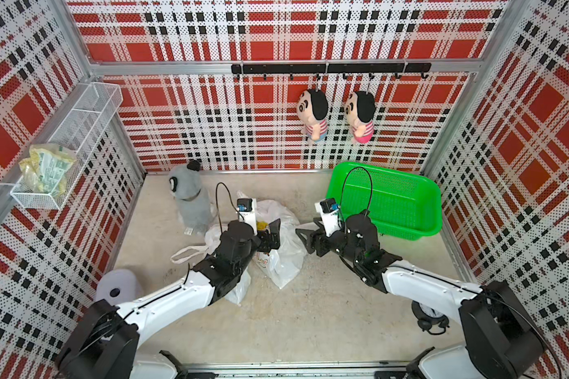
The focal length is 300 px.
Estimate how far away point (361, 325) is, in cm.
85.2
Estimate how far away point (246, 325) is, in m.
0.857
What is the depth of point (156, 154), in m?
1.209
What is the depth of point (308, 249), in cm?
77.9
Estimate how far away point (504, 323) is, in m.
0.478
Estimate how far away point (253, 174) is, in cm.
126.8
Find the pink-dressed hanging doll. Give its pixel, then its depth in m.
(360, 108), 0.940 m
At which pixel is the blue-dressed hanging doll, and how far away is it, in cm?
(313, 103), 92.8 cm
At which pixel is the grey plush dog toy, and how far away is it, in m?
(193, 206), 1.007 m
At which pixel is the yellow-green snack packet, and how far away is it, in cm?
(45, 168), 63.8 cm
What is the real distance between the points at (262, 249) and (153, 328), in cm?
33.2
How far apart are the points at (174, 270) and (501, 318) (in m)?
0.834
